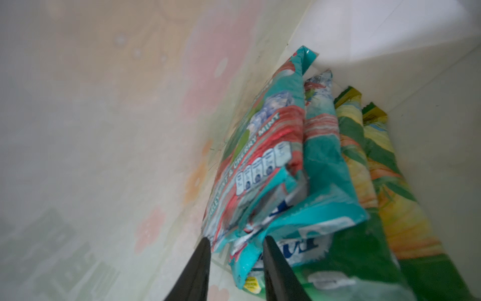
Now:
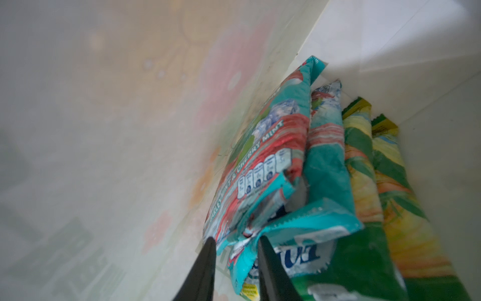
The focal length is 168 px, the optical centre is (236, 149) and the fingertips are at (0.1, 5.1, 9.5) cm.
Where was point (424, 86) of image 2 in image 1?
[411, 73]
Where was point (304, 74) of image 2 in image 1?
[295, 64]
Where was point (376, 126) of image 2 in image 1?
[366, 114]
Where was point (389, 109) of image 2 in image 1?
[379, 97]
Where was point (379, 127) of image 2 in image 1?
[369, 115]
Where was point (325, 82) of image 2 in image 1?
[316, 73]
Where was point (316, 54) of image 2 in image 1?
[307, 44]
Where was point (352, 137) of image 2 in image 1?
[344, 126]
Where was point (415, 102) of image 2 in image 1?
[403, 89]
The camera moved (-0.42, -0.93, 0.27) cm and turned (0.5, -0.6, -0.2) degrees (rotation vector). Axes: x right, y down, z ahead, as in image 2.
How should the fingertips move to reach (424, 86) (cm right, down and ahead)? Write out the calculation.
Same point in image 1: (411, 73)
Lens distortion: small
Without the rotation = (411, 73) rotated by (-0.5, 0.6, 0.2) degrees = (414, 75)
Disparity in y = 75 − 86 = -11 px
Pixels from centre = 75 − 149 = -74 px
Depth = (focal length × move down − pixels from centre × move ahead) / disparity = (168 × (-0.93) − (-74) × 0.27) / (-11) = (-156.24 − (-19.98)) / (-11) = -136.26 / (-11) = 12.4 cm
Right of the camera ≈ 13.9 cm
Down from the camera ≈ -4.3 cm
Offset = (right, down, depth) − fingertips = (13.9, -4.3, 12.4) − (0.1, 5.1, 9.5) = (13.8, -9.4, 2.9) cm
Is that point where the fingertips would close? no
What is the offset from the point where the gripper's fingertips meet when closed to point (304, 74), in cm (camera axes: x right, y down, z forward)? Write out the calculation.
Same point in image 1: (295, 64)
Lens distortion: small, but non-square pixels can throw off triangulation
Depth ≈ 13.4 cm
Right of the camera ≈ 5.4 cm
Down from the camera ≈ -5.6 cm
Offset = (right, down, depth) − fingertips = (5.4, -5.6, 13.4) − (0.1, 5.1, 9.5) = (5.3, -10.7, 3.9) cm
Is that point where the fingertips would close? no
